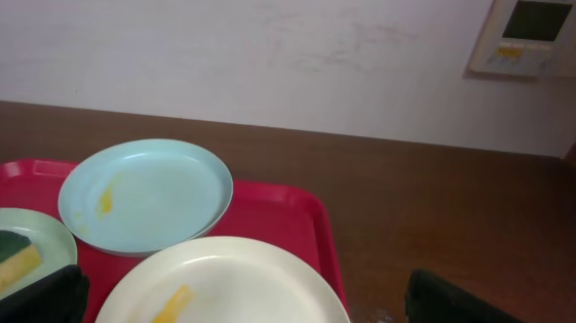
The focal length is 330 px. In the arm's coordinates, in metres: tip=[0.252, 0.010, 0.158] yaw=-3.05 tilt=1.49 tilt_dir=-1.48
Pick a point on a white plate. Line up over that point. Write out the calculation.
White plate: pixel (264, 305)
Spot straight below the gripper: below the picture
Error right in the picture ≈ 0.027 m
Error up in the picture ≈ 0.120 m
Picture right, in the arm's axes = (cos(yaw), sin(yaw)) = (cos(-3.05), sin(-3.05)) = (-0.996, -0.091)
Picture up, in the arm's axes = (-sin(yaw), cos(yaw)) = (0.091, -0.996)
Move = error right · picture right + error up · picture up = 0.027 · (-0.996, -0.091) + 0.120 · (0.091, -0.996) = (-0.016, -0.122) m
New position = tip + move = (0.252, 0.010) + (-0.016, -0.122) = (0.236, -0.112) m
Distance to move = √((-0.016)² + (-0.122)²) = 0.123 m
Lined up before moving (within 0.02 m)? 0.123 ≥ 0.02, so no
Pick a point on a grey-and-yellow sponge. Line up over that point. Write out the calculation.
Grey-and-yellow sponge: pixel (2, 255)
Spot straight below the gripper: below the picture
Error right in the picture ≈ -0.190 m
Error up in the picture ≈ 0.131 m
Picture right, in the arm's axes = (cos(yaw), sin(yaw)) = (cos(-3.05), sin(-3.05)) = (-0.996, -0.091)
Picture up, in the arm's axes = (-sin(yaw), cos(yaw)) = (0.091, -0.996)
Move = error right · picture right + error up · picture up = -0.190 · (-0.996, -0.091) + 0.131 · (0.091, -0.996) = (0.201, -0.113) m
New position = tip + move = (0.252, 0.010) + (0.201, -0.113) = (0.453, -0.103) m
Distance to move = √(0.201² + (-0.113)²) = 0.231 m
Lined up before moving (within 0.02 m)? 0.231 ≥ 0.02, so no
